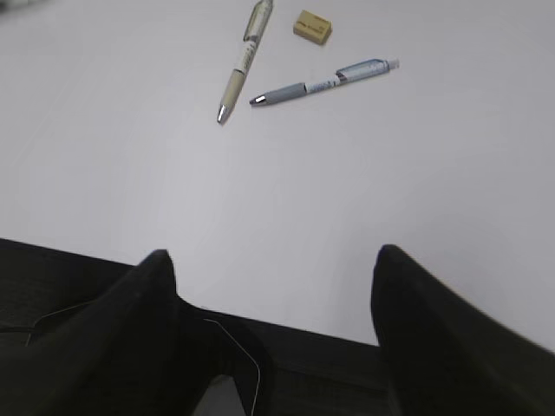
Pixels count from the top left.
Estimate the distance from the camera to pixel [156, 345].
A) 10.4 cm
B) 35.7 cm
C) 66.4 cm
D) 19.2 cm
A)
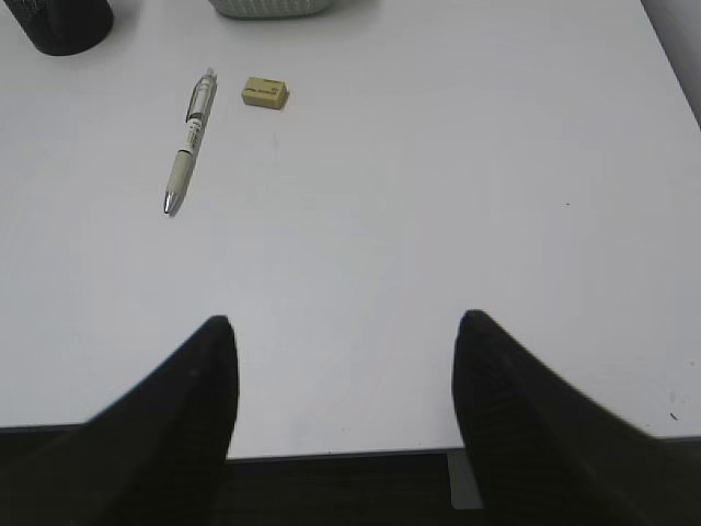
Estimate the distance from the camera to pixel [164, 223].
A) 38.9 cm
B) 15.4 cm
C) 24.5 cm
D) 61.7 cm
A)
